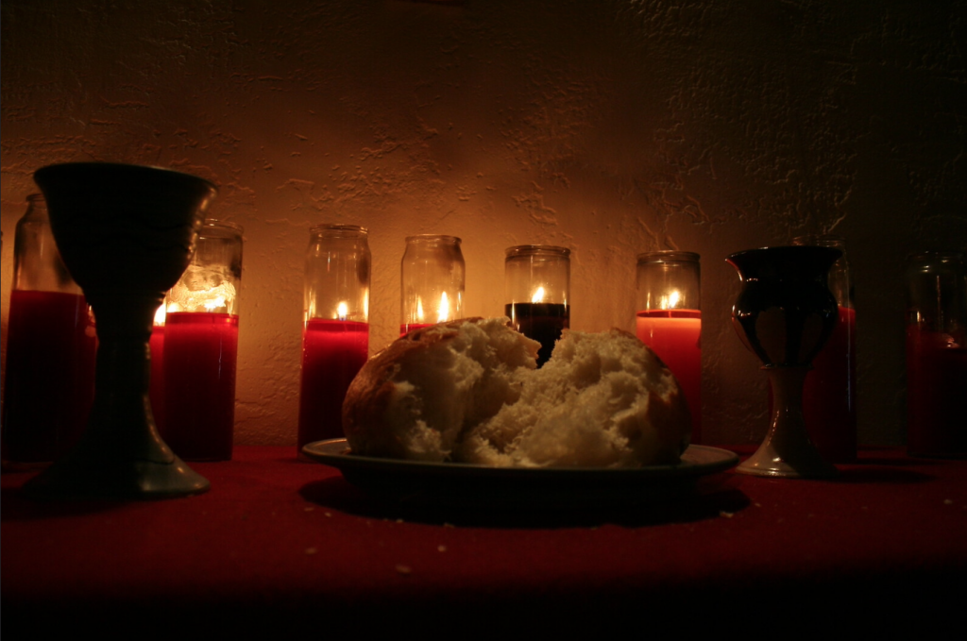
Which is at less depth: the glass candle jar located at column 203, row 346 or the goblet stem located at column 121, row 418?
The goblet stem is the nearer one.
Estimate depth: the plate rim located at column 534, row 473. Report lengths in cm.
45.3 cm.
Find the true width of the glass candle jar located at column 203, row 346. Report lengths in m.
Looks like 0.055 m.
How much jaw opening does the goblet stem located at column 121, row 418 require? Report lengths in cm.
About 7.6 cm across.
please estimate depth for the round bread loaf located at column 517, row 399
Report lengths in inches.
Around 22.9 in.
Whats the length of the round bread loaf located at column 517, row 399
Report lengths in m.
around 0.205 m
